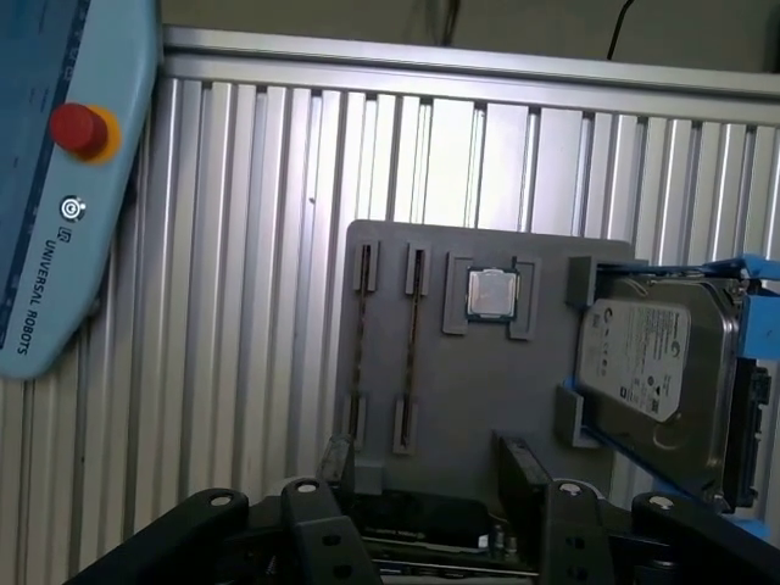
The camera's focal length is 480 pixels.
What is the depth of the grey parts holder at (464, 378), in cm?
34.4
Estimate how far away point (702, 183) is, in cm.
34.6
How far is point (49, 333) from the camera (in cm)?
31.3
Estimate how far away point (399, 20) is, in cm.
34.8
